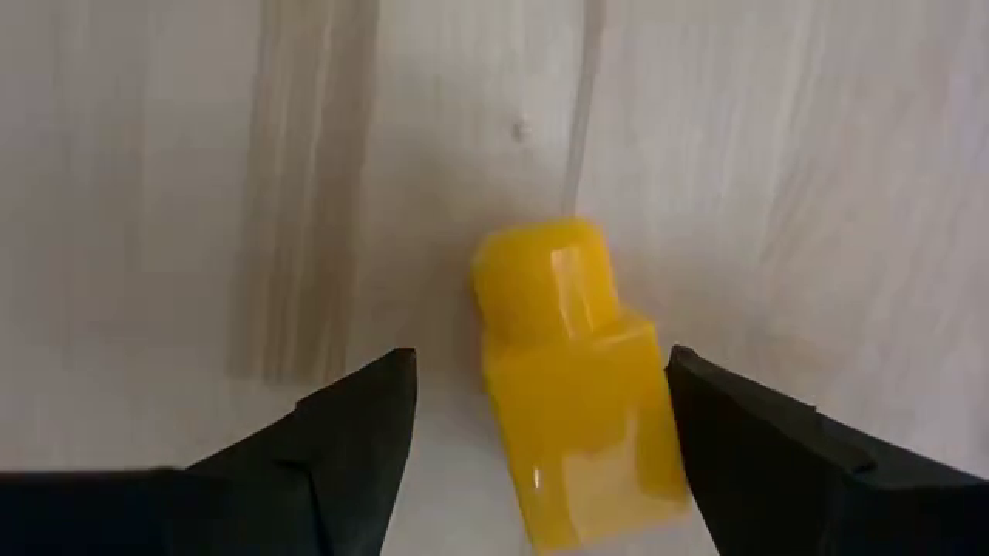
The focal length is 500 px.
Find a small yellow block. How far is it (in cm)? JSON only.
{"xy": [575, 379], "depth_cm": 8.8}
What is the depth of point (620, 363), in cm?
8.8
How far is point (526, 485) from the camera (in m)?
0.09
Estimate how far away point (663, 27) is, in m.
0.11
